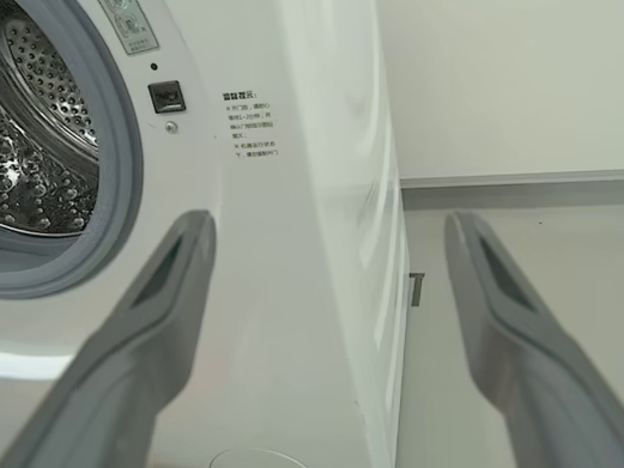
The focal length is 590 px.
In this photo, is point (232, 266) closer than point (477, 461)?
Yes

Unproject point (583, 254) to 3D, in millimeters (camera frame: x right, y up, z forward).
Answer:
(421, -31, 933)

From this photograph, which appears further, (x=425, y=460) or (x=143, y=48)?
(x=425, y=460)

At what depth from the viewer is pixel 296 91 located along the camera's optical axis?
0.352 meters

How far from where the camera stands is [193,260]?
0.099m

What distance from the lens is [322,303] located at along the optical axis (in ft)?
1.413

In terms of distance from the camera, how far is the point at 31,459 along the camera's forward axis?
0.209 feet

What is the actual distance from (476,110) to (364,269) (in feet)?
1.765

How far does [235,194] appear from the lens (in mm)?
392

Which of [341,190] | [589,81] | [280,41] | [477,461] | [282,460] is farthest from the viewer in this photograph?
[589,81]

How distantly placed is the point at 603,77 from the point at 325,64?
0.656 meters

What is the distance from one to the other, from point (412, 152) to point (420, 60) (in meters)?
0.162

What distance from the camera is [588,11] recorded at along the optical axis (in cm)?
85.3

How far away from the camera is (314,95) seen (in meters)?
0.386

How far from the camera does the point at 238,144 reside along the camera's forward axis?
1.224 feet

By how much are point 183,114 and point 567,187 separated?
91.9 centimetres

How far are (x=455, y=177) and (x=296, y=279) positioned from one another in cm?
68.6

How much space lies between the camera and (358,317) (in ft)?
1.605

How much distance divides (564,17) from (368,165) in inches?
19.31

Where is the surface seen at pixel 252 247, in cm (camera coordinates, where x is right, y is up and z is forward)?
(-4.5, -0.8, 41.2)

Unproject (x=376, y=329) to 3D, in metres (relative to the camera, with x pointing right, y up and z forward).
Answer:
(0.059, -0.094, 0.585)

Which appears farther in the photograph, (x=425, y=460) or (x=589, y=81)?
(x=589, y=81)

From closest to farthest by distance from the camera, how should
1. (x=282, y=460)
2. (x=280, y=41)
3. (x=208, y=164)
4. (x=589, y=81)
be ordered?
(x=280, y=41), (x=208, y=164), (x=282, y=460), (x=589, y=81)
